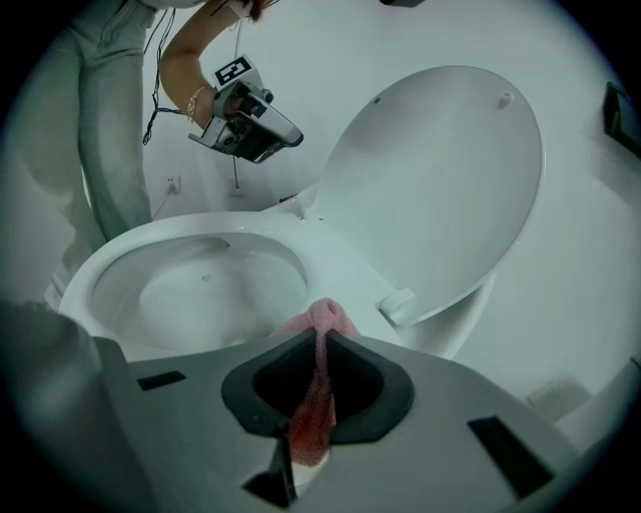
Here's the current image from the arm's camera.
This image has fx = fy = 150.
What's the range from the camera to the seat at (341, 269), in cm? Approximately 19.9 cm.
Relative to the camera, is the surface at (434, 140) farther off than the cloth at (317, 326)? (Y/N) Y
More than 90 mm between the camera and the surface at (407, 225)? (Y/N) Y
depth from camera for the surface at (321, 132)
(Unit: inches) The surface at (321, 132) sits about 26.8 in away.
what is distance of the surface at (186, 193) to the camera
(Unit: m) It's roughly 0.568 m from the lens.
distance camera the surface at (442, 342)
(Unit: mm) Approximately 98 mm.
